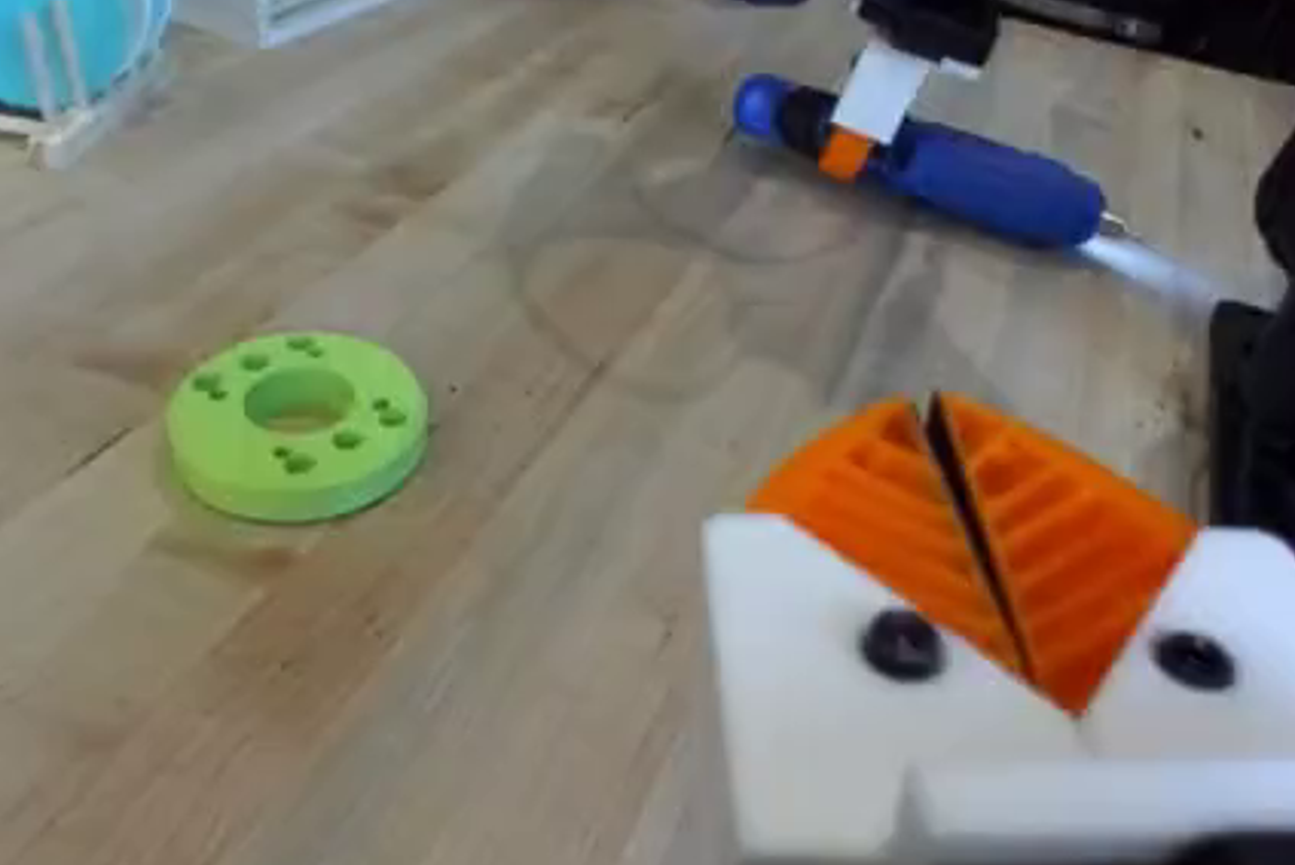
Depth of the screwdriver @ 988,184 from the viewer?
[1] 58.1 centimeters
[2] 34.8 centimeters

[1]

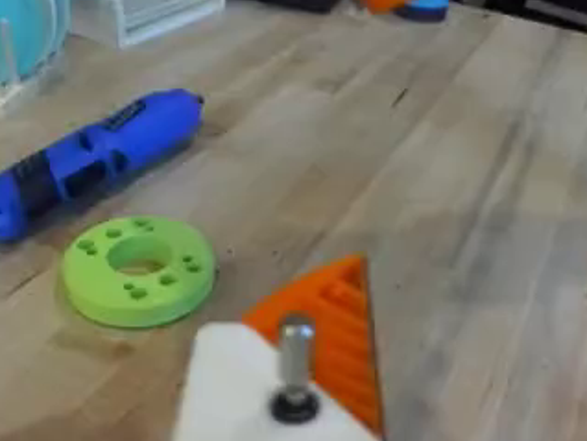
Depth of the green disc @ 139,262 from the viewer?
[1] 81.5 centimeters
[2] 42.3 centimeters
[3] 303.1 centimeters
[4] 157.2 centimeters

[2]

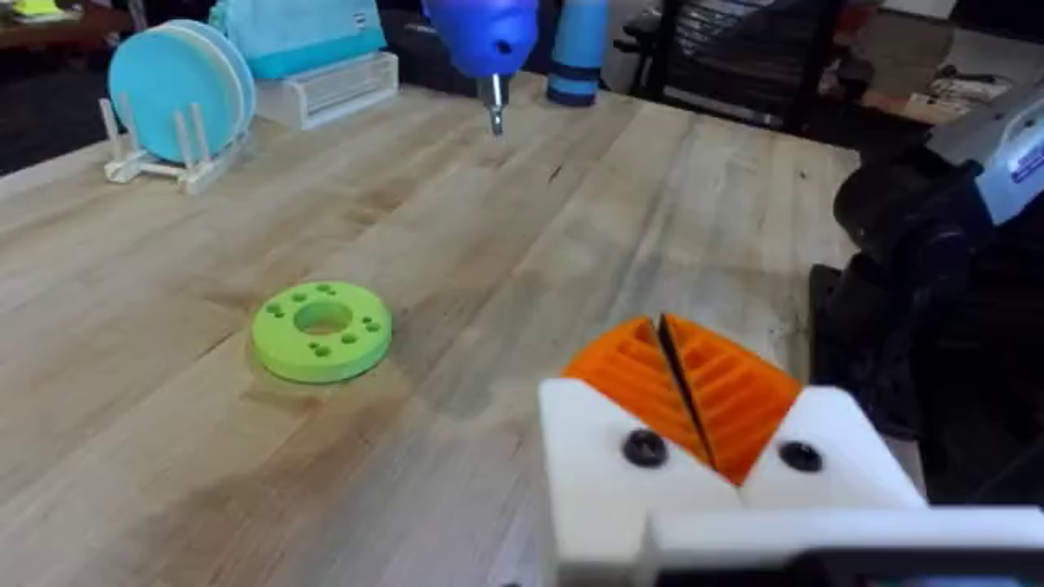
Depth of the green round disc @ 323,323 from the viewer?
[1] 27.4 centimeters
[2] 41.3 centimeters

[2]

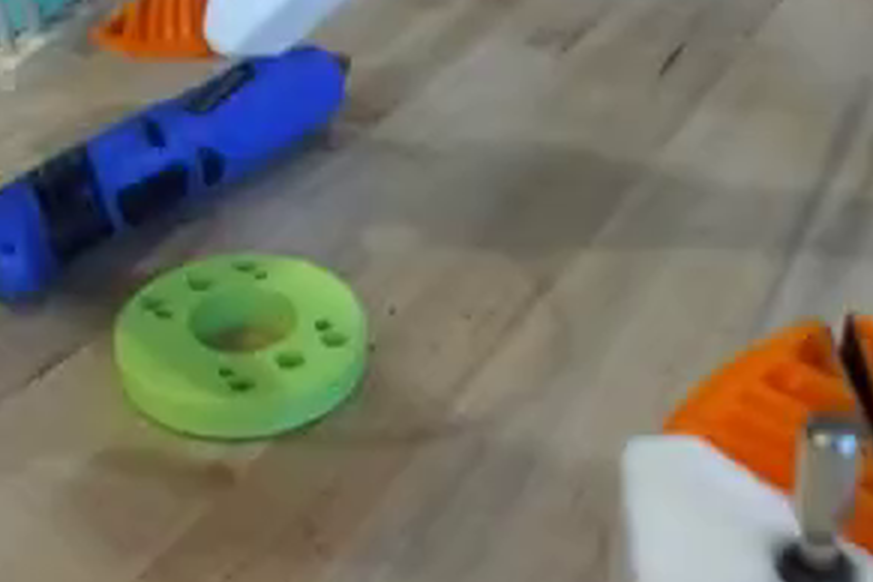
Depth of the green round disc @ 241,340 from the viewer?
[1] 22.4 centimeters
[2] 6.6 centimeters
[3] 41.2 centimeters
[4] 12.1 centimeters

[3]

